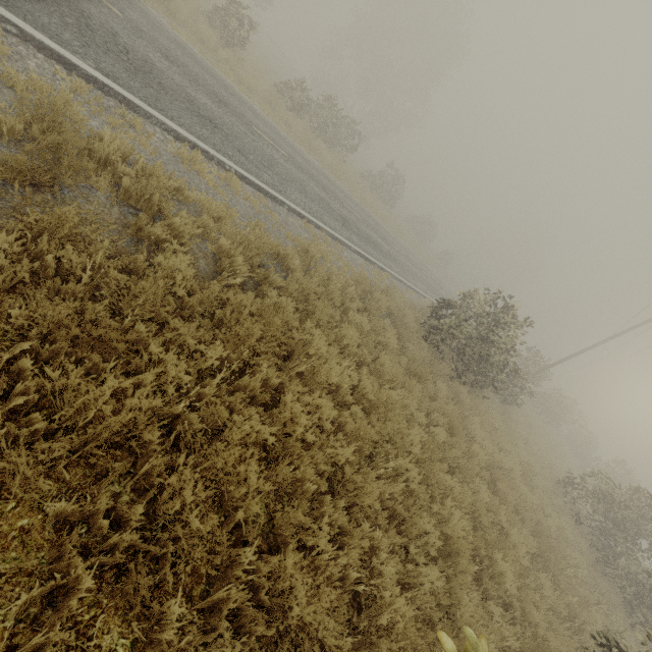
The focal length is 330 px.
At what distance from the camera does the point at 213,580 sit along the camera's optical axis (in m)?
2.80

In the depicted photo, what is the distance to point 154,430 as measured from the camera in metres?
3.05

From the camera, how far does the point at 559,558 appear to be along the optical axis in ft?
27.0

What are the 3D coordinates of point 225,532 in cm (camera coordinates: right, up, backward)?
(-93, -191, -302)

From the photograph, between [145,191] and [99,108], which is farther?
[99,108]

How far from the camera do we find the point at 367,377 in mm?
6734

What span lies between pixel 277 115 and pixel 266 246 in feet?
47.9

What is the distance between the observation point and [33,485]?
6.79 feet

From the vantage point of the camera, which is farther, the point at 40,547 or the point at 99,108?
the point at 99,108

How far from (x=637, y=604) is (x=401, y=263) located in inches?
660

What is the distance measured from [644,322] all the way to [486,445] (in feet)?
63.7

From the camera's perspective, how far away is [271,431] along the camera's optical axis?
3.69 m

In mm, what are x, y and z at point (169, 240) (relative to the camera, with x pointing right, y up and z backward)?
(-2157, 1173, -4496)

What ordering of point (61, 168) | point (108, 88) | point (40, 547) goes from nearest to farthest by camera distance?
point (40, 547), point (61, 168), point (108, 88)

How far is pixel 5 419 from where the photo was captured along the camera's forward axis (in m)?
2.39

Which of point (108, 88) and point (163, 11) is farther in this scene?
point (163, 11)

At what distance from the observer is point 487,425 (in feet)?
40.4

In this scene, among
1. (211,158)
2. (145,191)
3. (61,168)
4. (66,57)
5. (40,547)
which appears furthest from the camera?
(211,158)

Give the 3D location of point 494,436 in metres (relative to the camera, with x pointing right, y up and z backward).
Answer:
(6.28, -4.12, -12.14)

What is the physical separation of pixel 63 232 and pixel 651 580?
1880cm
